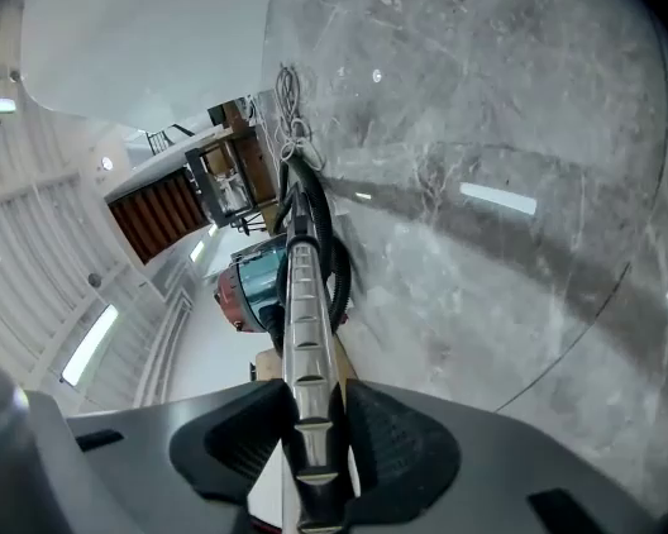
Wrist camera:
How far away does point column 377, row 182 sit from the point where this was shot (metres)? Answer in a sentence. In camera coordinates, point column 377, row 182 has a depth of 0.234 metres.
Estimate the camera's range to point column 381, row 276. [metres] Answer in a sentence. Point column 381, row 276 sits 0.322 metres from the camera.
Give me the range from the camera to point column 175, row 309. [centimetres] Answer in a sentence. Seen from the camera, point column 175, row 309 lies at a depth of 283.4 centimetres.
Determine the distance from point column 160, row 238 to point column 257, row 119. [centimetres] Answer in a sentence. The Euclidean distance from point column 160, row 238 to point column 257, row 119 measures 330.7 centimetres.
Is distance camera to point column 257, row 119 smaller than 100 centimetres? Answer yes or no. no
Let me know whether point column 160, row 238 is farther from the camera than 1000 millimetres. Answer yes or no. yes
